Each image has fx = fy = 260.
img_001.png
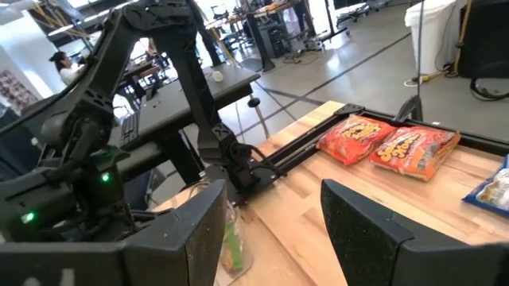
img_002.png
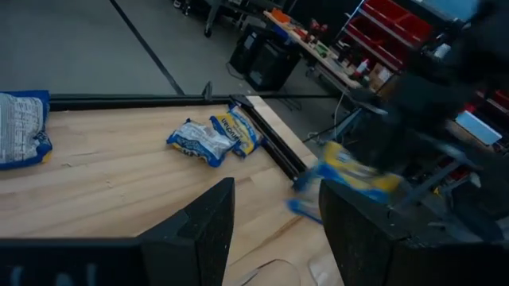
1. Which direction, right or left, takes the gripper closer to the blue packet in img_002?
left
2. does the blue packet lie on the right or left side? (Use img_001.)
right
